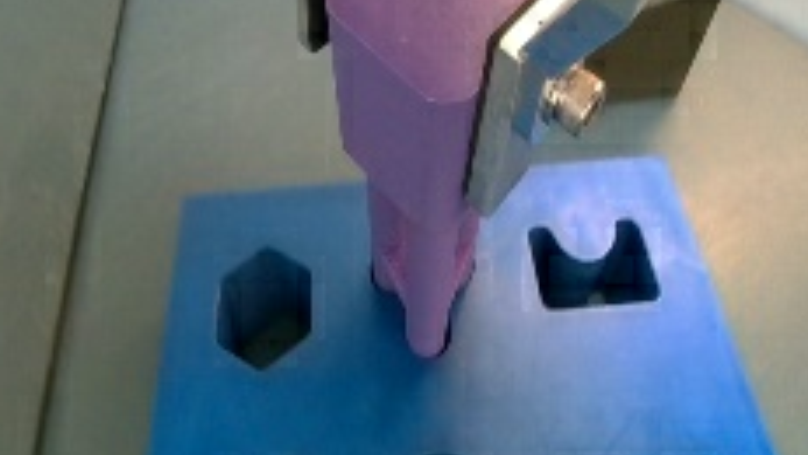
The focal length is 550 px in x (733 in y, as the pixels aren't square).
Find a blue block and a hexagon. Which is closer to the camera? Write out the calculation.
Blue block: at (687, 330), depth ≈ 21.9 cm
Hexagon: at (257, 302), depth ≈ 25.8 cm
Depths: 21.9 < 25.8
Answer: blue block
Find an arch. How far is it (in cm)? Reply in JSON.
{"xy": [589, 271], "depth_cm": 23.9}
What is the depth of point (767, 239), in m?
0.294
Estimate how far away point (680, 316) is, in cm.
22.1
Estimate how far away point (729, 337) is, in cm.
21.7
